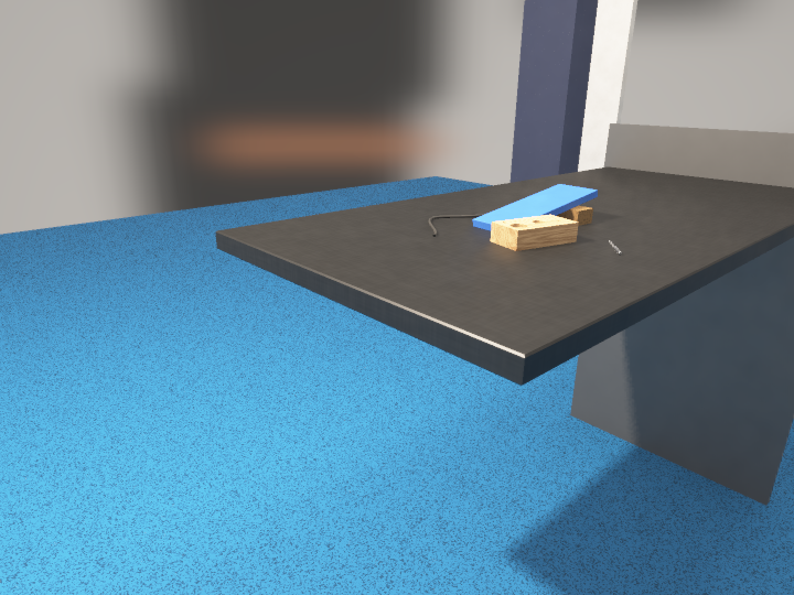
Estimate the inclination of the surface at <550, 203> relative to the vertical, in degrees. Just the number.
80
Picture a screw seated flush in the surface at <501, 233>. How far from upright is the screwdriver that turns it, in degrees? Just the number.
90
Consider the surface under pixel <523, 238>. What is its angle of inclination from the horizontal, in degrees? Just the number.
90
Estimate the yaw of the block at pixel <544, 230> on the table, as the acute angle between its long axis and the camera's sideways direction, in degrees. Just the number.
29
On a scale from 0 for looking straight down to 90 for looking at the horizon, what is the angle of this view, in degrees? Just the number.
70
